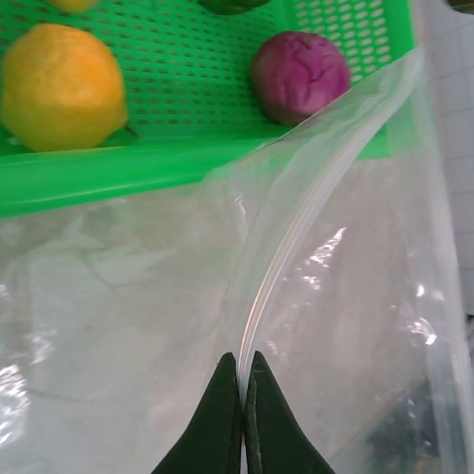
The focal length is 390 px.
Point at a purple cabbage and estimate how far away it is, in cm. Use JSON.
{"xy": [300, 71], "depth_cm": 26.0}
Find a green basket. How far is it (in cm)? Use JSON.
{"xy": [184, 56], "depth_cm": 26.4}
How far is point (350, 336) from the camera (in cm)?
39.2
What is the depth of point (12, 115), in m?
0.17
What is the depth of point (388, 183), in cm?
47.6
